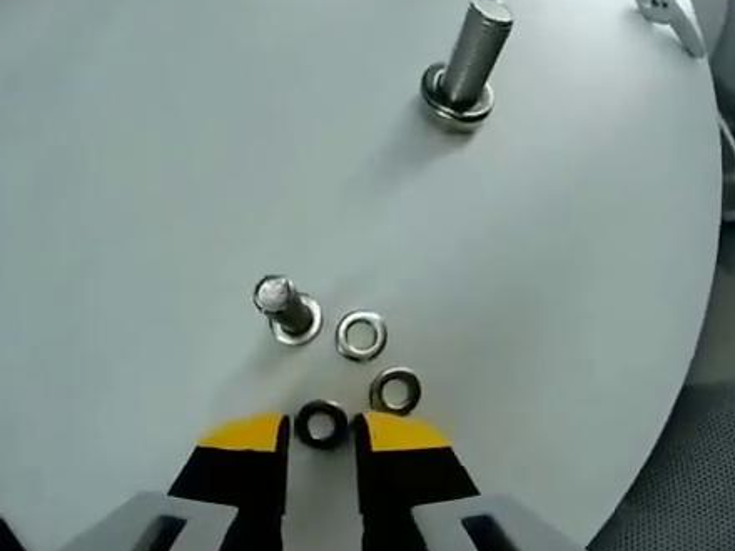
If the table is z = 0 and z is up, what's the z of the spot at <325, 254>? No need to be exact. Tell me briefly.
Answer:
The spot at <325, 254> is 0.00 metres above the table.
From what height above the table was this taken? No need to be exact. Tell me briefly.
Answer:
The lens's height over the table is 0.13 metres.
